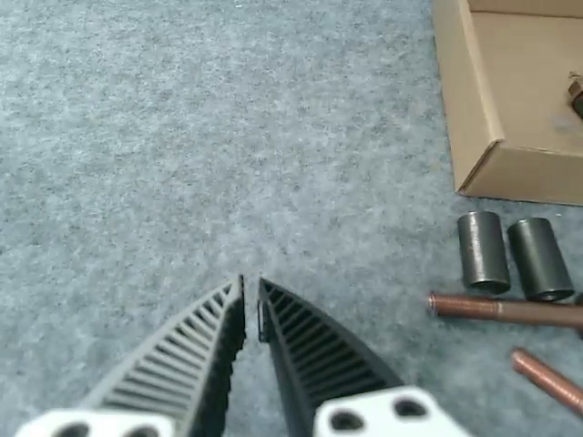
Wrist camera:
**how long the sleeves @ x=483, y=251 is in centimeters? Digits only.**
3.4

